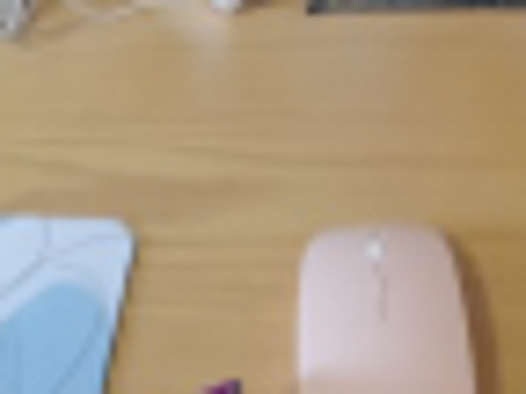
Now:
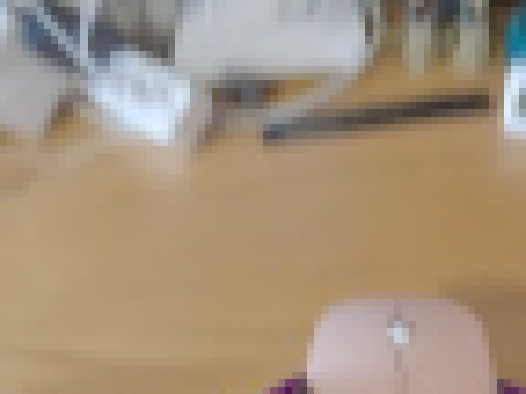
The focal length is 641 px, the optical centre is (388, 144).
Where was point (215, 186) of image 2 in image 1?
[252, 41]
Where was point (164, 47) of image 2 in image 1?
out of view
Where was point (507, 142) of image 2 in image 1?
out of view
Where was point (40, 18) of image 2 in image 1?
out of view
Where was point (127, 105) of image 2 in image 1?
out of view
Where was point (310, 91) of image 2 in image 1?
out of view
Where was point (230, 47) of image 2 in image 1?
out of view
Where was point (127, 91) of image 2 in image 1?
out of view
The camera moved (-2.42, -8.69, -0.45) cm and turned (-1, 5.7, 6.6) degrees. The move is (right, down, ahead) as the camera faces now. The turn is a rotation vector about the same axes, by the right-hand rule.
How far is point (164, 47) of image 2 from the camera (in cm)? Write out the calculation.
Same point in image 1: out of view, so can't triangulate
Depth ≈ 48.1 cm
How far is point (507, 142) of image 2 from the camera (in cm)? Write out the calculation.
Same point in image 1: out of view, so can't triangulate
Depth ≈ 41.5 cm
